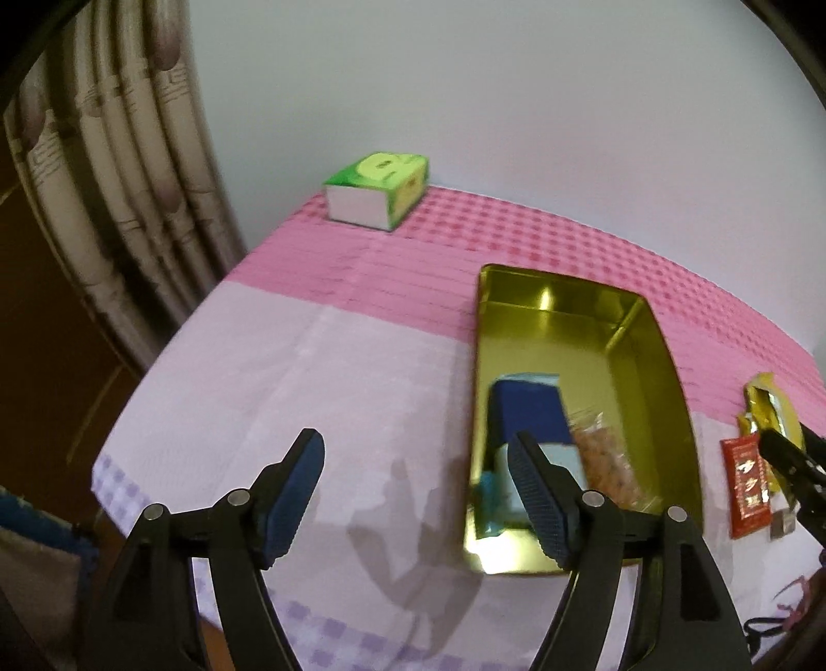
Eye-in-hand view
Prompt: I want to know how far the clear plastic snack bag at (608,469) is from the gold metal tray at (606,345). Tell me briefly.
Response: Around 0.14 m.

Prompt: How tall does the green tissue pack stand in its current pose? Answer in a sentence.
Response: I'd say 0.06 m.

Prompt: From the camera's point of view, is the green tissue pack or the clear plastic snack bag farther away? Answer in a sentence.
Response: That would be the green tissue pack.

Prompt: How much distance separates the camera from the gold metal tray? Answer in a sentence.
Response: It's roughly 0.27 m from the lens.

